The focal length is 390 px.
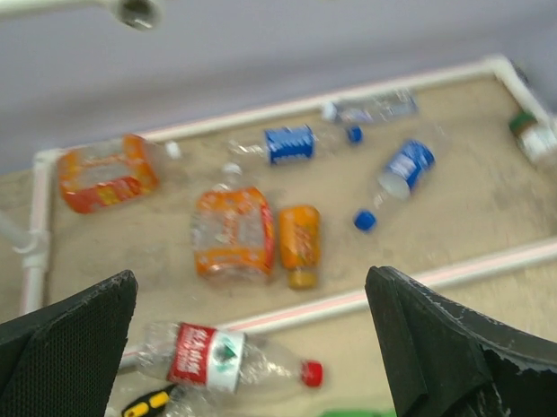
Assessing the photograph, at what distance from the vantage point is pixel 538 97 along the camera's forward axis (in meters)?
0.770

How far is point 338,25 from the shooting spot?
0.630m

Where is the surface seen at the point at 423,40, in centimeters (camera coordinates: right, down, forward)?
(26.3, -30.4, 69.9)

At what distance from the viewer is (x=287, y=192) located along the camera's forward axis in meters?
0.649

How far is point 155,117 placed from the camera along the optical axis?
2.263 feet

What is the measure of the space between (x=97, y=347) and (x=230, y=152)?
0.563m

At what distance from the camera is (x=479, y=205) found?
622 millimetres

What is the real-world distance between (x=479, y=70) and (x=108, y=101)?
691 millimetres

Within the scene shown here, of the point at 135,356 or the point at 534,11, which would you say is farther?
the point at 534,11

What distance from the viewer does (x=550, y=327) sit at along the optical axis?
1.713ft

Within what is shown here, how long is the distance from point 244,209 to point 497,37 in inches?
23.29

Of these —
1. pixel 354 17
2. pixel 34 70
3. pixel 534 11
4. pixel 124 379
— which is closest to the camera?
pixel 124 379

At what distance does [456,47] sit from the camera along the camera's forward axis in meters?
0.729

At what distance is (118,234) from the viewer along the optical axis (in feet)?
2.041

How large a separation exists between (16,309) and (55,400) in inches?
23.11

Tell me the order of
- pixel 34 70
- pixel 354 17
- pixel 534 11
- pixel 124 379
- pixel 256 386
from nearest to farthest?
pixel 256 386
pixel 124 379
pixel 34 70
pixel 354 17
pixel 534 11

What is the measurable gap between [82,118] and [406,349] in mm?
683

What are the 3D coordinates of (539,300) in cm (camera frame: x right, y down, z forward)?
(36.8, 13.0, 54.1)

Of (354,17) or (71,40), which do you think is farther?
(354,17)

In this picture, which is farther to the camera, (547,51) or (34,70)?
(547,51)

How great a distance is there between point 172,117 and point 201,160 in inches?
3.80

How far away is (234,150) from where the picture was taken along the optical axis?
2.157 feet

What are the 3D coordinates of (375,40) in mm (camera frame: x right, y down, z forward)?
(168, -292, 673)
